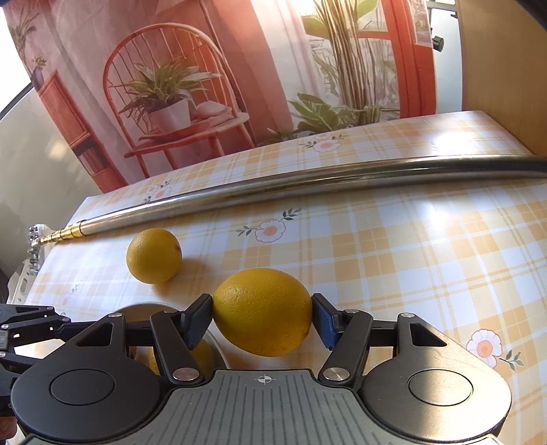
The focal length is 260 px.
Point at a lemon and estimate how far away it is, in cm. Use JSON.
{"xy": [262, 312], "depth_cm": 11.5}
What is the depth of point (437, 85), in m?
0.419
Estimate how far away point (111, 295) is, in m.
0.268
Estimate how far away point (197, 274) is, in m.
0.247
